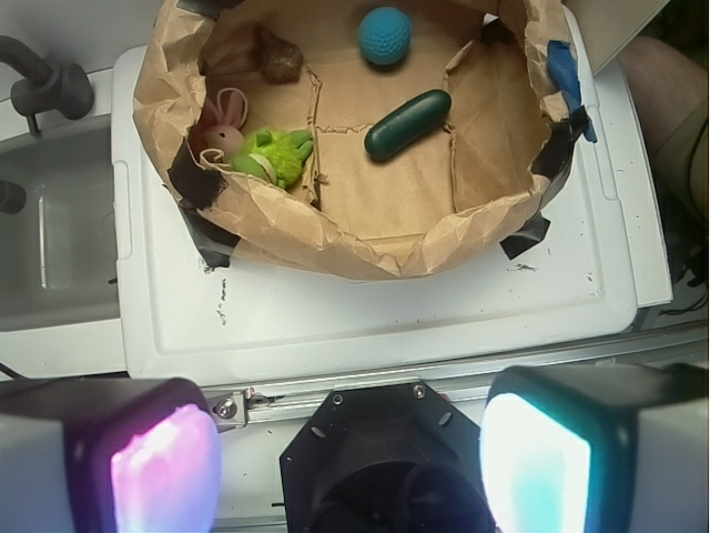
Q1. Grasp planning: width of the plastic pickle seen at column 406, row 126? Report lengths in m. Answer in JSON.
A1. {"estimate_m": 0.028}

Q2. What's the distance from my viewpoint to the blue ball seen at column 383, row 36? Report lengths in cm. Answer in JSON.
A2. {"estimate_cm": 26.8}

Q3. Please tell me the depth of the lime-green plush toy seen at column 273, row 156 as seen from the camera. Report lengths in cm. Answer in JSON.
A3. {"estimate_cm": 25.5}

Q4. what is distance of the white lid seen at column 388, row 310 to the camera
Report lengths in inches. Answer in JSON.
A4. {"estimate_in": 10.9}

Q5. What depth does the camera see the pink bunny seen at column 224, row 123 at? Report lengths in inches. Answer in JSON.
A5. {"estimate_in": 11.0}

